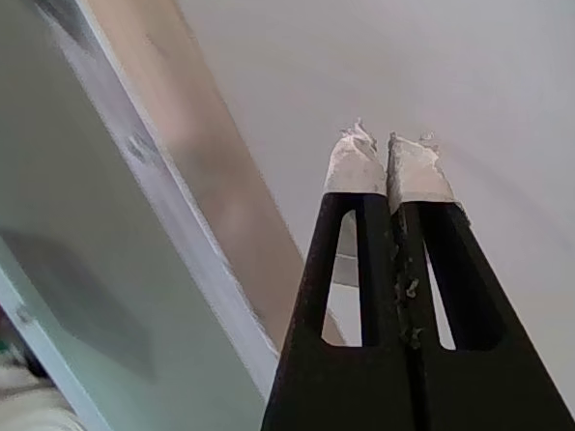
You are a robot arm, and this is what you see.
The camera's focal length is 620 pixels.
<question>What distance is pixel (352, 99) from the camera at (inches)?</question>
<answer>17.8</answer>
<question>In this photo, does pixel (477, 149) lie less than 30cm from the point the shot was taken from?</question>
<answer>nope</answer>
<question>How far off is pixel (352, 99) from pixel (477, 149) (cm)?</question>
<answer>9.8</answer>
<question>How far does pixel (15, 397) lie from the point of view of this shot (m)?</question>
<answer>0.731</answer>
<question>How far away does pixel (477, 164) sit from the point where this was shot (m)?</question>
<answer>0.421</answer>
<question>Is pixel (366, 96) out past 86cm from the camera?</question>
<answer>nope</answer>
